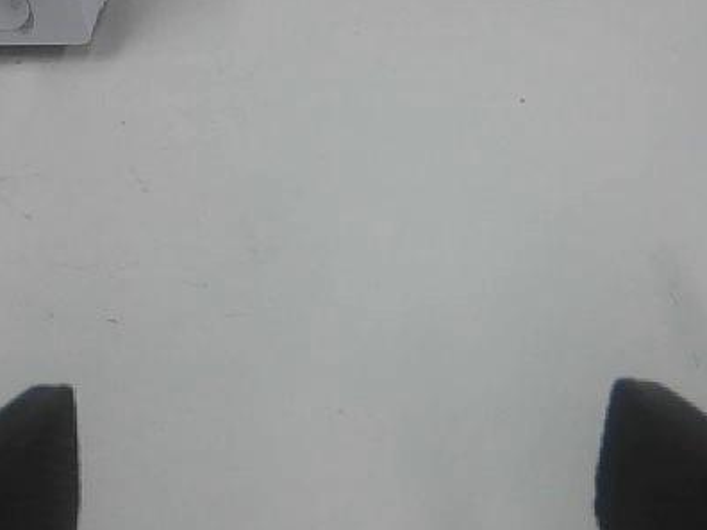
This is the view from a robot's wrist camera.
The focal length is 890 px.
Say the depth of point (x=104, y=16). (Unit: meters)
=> approx. 0.546 meters
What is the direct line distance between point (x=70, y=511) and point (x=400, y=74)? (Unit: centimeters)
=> approx. 43.0 centimeters
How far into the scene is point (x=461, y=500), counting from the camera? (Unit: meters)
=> approx. 0.364 meters
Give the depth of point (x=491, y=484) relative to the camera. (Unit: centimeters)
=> approx. 36.8 centimeters
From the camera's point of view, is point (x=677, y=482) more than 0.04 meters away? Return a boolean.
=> true
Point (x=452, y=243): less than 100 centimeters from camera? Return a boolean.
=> true
